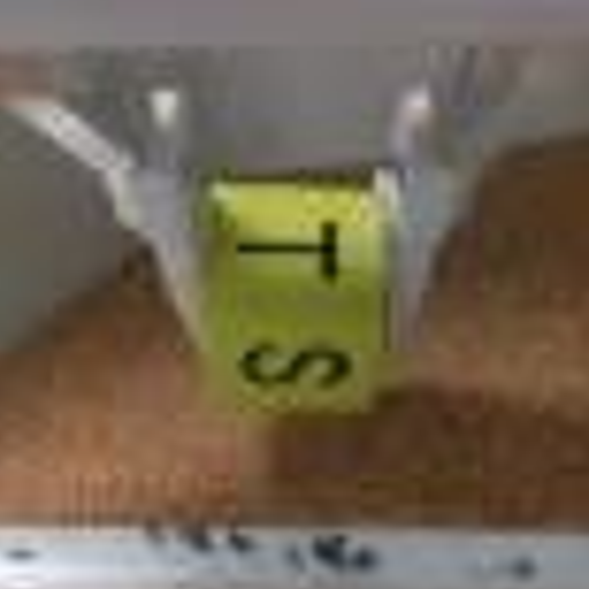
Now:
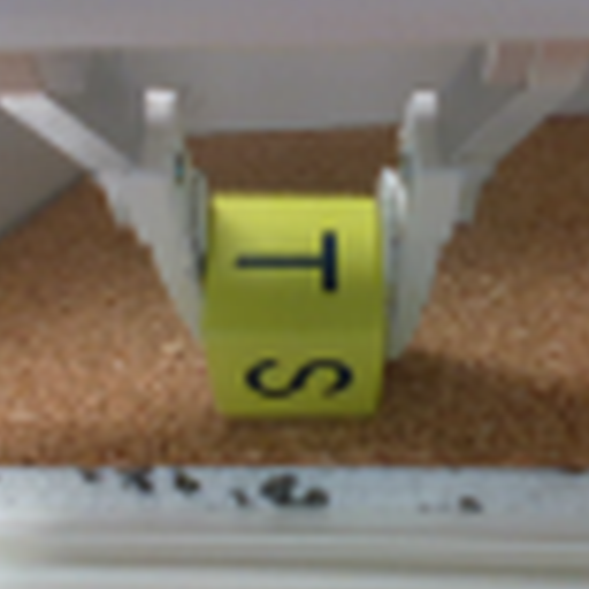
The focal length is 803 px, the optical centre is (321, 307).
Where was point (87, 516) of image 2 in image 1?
[153, 574]
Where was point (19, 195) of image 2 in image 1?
[108, 249]
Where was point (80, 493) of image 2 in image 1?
[147, 552]
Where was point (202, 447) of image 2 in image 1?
[255, 508]
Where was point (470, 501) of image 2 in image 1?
[522, 565]
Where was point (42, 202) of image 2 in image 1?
[131, 254]
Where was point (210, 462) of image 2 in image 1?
[262, 524]
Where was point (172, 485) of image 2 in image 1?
[228, 545]
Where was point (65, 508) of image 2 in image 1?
[132, 566]
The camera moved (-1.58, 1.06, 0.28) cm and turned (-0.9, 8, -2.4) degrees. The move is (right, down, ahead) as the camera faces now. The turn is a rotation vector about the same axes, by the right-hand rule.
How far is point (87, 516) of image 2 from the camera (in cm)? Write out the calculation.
Same point in image 1: (153, 574)
Lens distortion: small
With the camera's turn undone = (153, 574) rotated by (0.9, -8, 2.4) degrees = (21, 561)
Disparity in x = 21 - 87 = -66 px
Pixels from centre = 21 - 321 = -300 px
Depth = (focal length * move right - pixels from centre * move ahead) / disparity = (803 * (-1.58) - (-300) * 0.28) / (-66) = (-1268.74 - (-84)) / (-66) = -1184.74 / (-66) = 18.0 cm
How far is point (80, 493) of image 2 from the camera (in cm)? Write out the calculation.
Same point in image 1: (147, 552)
Lens distortion: small
With the camera's turn undone = (147, 552) rotated by (0.9, -8, 2.4) degrees = (16, 538)
Disparity in x = 16 - 80 = -64 px
Pixels from centre = 16 - 321 = -305 px
Depth = (focal length * move right - pixels from centre * move ahead) / disparity = (803 * (-1.58) - (-305) * 0.28) / (-64) = (-1268.74 - (-85.4)) / (-64) = -1183.34 / (-64) = 18.5 cm
